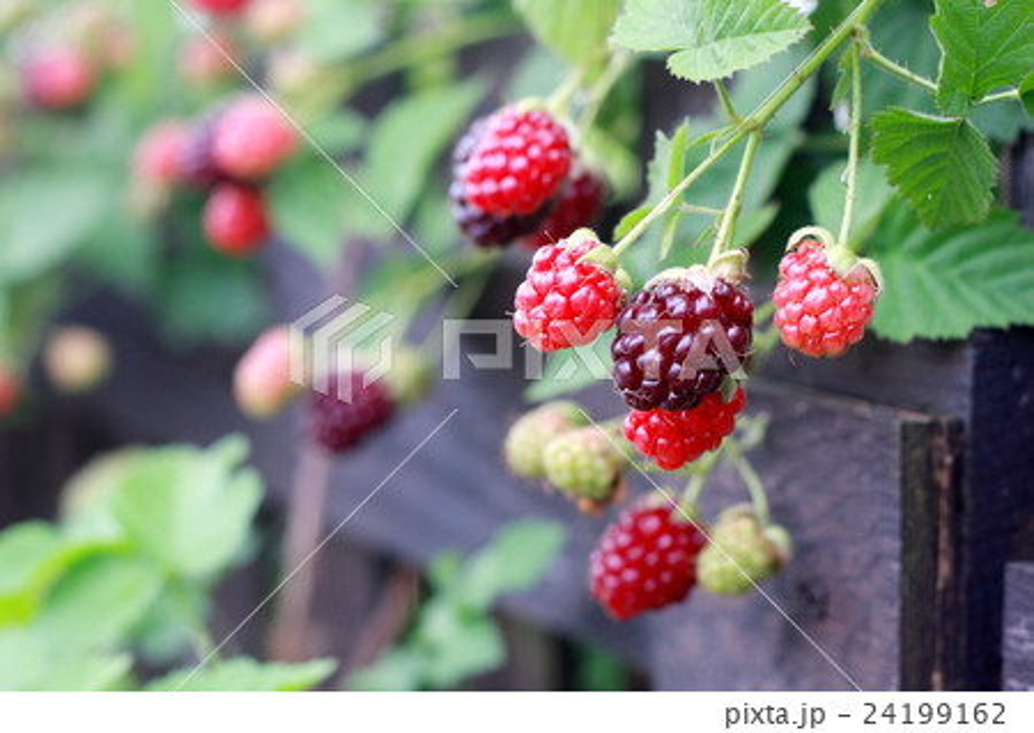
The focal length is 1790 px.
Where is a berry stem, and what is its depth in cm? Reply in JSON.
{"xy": [853, 143], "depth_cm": 23.9}
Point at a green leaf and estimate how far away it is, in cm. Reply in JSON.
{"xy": [247, 676], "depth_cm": 30.5}
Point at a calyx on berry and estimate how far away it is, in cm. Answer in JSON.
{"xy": [839, 258], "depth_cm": 22.9}
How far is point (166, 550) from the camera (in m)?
0.396
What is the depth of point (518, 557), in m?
0.401
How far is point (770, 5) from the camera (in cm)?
23.7
